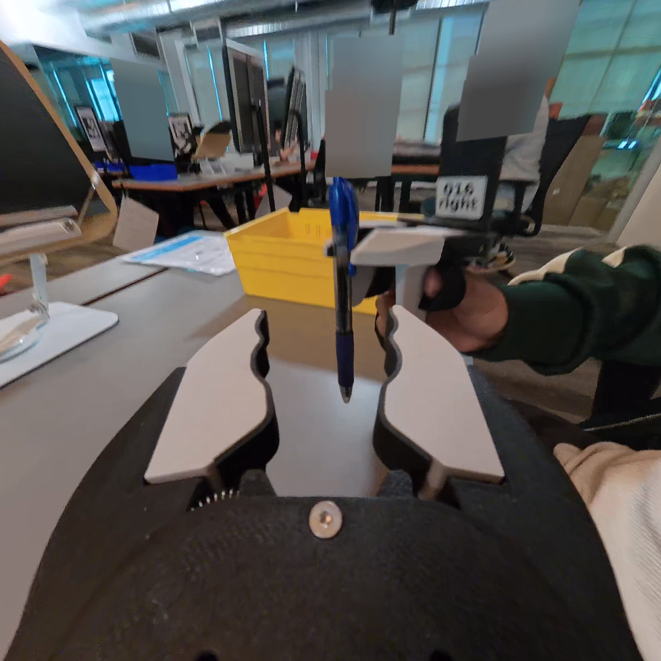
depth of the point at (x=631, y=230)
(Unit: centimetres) The camera is separated from the point at (x=631, y=230) by 277.1 centimetres.
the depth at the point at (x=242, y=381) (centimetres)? Relative to the camera, the point at (x=242, y=381) sits at a depth of 8.5 centimetres.
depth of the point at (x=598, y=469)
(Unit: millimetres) The depth of the point at (x=598, y=469) is 228 millimetres.
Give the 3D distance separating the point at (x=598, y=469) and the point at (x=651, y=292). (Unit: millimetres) A straight line from the point at (x=598, y=469) to the point at (x=651, y=292) would be 161 millimetres long.
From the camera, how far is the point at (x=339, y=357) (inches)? Along the camera's viewing axis, the point at (x=339, y=357) is 6.7 inches out.
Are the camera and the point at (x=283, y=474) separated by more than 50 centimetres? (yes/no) No
